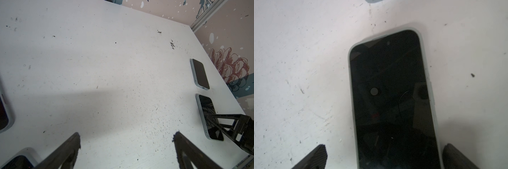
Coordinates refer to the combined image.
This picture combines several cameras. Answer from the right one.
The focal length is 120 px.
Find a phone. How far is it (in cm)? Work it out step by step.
Position in the image: (392, 106)
Endpoints: (354, 120), (430, 109)
Apparent span = sqrt((430 - 354)**2 + (120 - 109)**2) = 77 px
True span ~ 6.9 cm
Distance = focal length * true span / apparent span = 120 * 6.9 / 77 = 10.8 cm
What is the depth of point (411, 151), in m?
0.097
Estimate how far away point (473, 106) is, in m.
0.094
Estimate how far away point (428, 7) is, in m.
0.112
